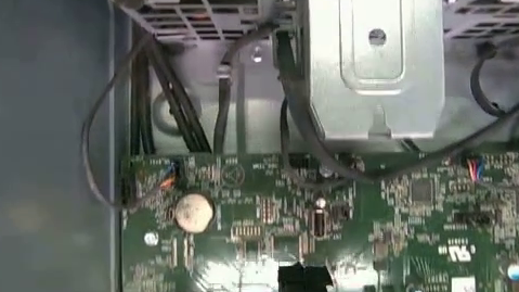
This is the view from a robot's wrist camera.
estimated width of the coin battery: 2.2 cm
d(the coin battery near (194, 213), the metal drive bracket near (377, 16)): 13.8 cm
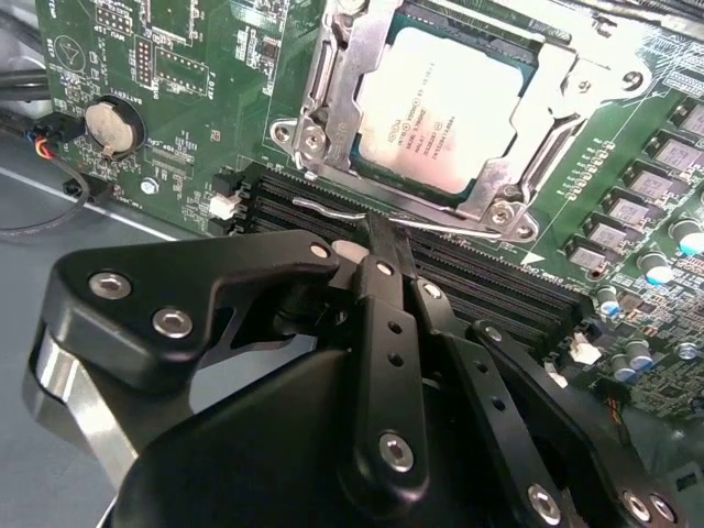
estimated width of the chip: 4.9 cm
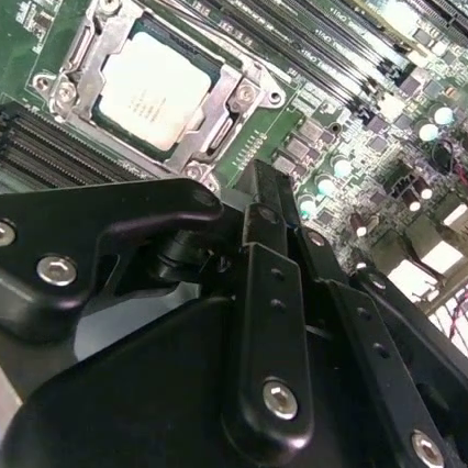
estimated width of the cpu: 4.5 cm
